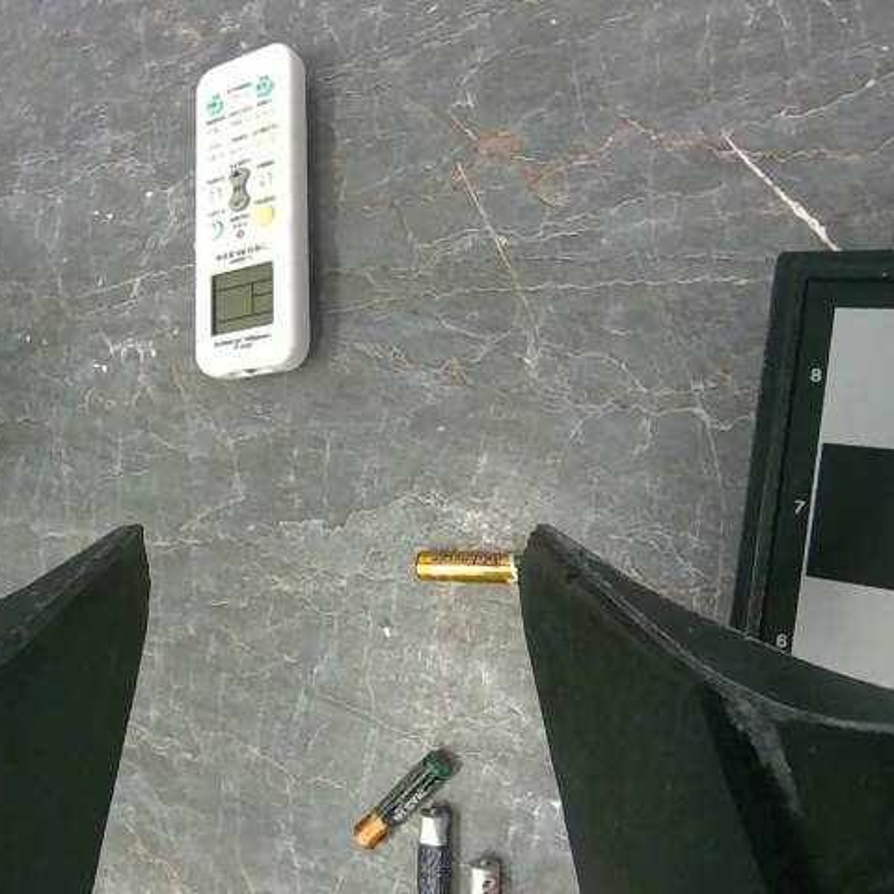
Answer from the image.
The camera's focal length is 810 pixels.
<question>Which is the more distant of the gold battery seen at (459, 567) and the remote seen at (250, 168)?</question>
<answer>the remote</answer>
